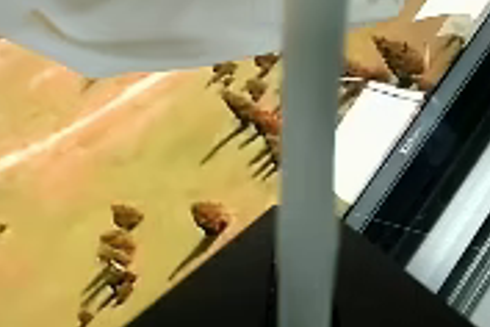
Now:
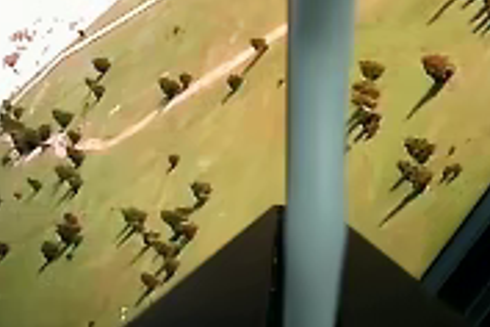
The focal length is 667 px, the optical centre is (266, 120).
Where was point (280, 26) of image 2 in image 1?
[6, 156]
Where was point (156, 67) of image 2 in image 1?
out of view
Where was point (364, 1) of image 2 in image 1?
[122, 132]
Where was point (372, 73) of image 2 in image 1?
[128, 221]
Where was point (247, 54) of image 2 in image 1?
out of view
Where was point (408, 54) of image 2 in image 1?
[173, 200]
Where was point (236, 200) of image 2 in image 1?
out of view
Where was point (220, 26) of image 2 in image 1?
out of view
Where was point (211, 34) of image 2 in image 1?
out of view
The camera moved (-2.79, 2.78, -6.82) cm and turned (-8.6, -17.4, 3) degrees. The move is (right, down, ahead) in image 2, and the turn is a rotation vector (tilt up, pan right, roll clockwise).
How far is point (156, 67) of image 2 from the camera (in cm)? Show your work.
In image 1: out of view, so can't triangulate
Depth ≈ 38.3 cm
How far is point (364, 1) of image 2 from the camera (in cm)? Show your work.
In image 1: (122, 132)
Lens distortion: small
Without the rotation = (122, 132) rotated by (8.6, 17.4, -3) degrees = (325, 34)
Disparity in x = 325 − 364 = -39 px
Pixels from centre = 325 − 266 = 59 px
Depth = (focal length × move right − pixels from centre × move ahead) ÷ disparity = (667 × (-2.79) − 59 × (-6.82)) ÷ (-39) = (-1860.93 − (-402.38)) ÷ (-39) = -1458.55 ÷ (-39) = 37.4 cm
